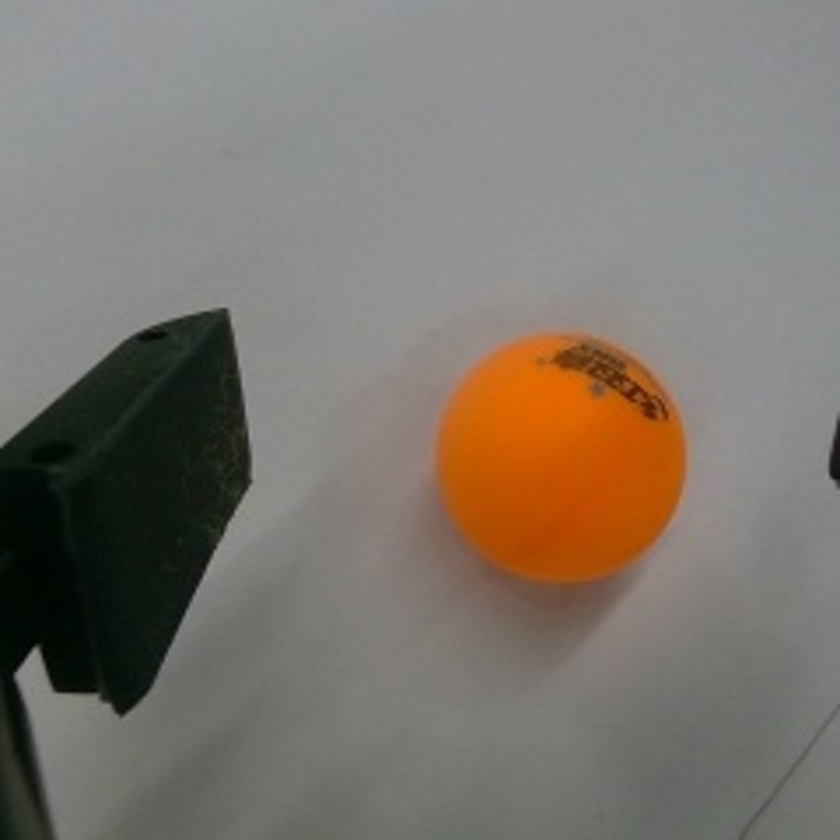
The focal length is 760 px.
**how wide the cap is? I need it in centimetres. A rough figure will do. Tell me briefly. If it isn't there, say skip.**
skip

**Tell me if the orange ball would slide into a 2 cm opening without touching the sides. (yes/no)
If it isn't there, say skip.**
no

